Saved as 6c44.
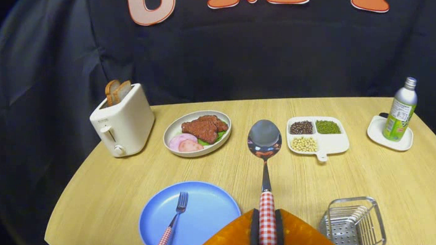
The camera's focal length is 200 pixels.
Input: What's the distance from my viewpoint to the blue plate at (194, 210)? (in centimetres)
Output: 35.9
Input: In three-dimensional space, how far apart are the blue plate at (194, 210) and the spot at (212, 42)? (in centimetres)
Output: 64.7
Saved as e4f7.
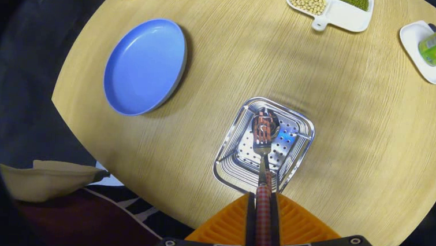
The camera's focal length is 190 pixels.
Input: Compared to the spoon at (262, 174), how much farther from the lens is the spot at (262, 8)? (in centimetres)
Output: 11.2
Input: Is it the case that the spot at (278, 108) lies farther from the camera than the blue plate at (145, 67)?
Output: no
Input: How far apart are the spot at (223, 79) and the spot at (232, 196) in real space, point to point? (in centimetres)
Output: 21.3
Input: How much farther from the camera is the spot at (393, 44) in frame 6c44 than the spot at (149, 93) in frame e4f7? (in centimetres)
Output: 15.5
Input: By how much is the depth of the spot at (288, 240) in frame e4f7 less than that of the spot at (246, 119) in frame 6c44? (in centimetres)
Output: 54.6
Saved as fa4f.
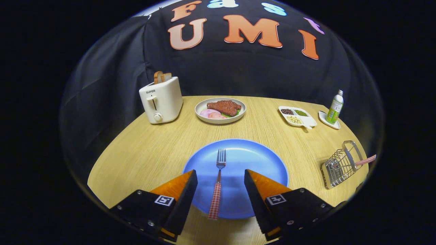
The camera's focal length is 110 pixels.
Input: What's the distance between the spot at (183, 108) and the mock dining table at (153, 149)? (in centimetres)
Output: 29.6
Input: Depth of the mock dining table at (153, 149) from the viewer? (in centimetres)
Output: 27.3
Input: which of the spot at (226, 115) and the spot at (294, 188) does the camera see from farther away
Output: spot at (226, 115)
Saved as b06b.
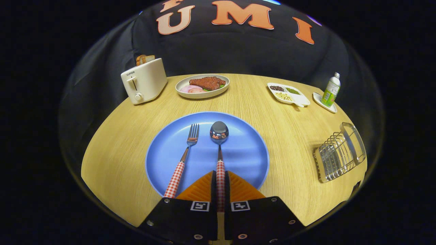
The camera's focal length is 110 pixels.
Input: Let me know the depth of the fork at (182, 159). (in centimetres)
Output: 15.8
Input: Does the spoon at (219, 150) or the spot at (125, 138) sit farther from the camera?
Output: spot at (125, 138)
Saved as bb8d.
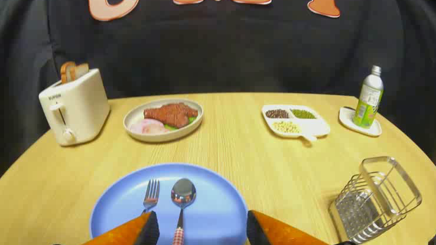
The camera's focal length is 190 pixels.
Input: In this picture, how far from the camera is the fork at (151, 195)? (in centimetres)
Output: 24.9
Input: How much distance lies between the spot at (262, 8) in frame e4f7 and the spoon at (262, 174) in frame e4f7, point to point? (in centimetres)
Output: 31.2
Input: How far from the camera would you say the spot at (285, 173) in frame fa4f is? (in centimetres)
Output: 17.3
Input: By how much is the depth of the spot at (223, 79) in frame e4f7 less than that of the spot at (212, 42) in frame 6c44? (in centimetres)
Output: 42.4
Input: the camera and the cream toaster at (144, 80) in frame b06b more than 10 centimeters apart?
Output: yes
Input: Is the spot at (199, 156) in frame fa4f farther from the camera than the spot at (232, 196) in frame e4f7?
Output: no
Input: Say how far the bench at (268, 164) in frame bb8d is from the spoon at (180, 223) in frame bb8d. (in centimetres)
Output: 19.3
